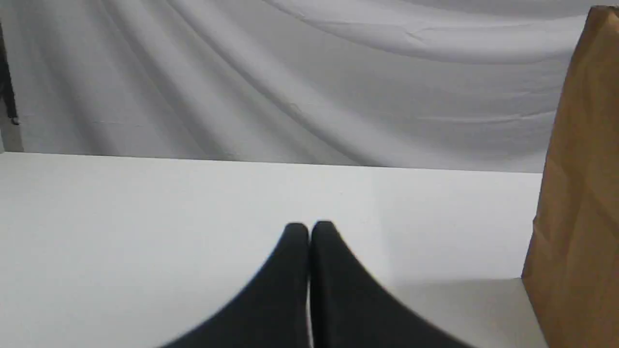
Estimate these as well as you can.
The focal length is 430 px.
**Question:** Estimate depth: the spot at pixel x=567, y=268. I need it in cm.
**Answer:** 35.2 cm.

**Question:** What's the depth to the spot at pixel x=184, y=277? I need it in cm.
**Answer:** 45.4 cm.

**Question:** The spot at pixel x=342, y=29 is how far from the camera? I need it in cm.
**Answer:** 110.7 cm.

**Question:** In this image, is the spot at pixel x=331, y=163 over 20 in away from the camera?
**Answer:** Yes.

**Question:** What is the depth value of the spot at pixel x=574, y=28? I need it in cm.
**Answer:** 106.8 cm.

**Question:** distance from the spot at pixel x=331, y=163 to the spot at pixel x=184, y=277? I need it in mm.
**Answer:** 880 mm.

